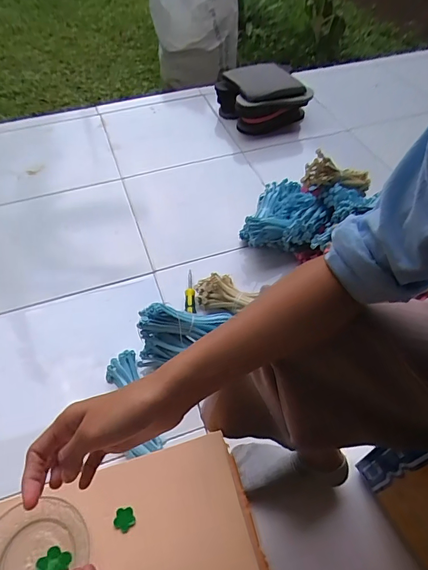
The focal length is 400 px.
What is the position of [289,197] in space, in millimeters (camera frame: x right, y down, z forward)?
(182, -209, 948)

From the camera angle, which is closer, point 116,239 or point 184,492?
point 184,492

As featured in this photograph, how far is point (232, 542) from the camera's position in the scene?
0.439 meters

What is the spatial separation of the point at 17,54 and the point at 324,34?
64.45 inches

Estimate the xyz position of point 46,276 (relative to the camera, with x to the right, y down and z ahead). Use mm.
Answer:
(-747, -37, 1764)

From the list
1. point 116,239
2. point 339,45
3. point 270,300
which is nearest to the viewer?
point 270,300

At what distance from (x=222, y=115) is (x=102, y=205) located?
596 mm

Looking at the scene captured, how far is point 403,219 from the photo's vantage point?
0.302 m

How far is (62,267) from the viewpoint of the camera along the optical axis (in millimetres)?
1783

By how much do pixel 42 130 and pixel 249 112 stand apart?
67.8 centimetres

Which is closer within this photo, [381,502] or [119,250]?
[381,502]

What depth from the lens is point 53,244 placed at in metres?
1.658

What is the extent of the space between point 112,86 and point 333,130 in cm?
114.4

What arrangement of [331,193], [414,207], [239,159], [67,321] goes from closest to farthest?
[414,207] < [331,193] < [67,321] < [239,159]

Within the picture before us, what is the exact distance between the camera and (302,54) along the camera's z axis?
1.876m

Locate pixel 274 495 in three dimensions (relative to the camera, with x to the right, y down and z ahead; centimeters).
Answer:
(10.1, 34.7, 65.5)

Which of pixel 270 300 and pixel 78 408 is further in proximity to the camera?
pixel 270 300

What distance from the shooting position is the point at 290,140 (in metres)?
1.324

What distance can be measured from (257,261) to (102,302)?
15.54 inches

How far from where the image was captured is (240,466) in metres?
0.686

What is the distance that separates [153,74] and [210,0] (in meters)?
0.563

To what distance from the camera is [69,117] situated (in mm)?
1330

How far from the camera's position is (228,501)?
463mm
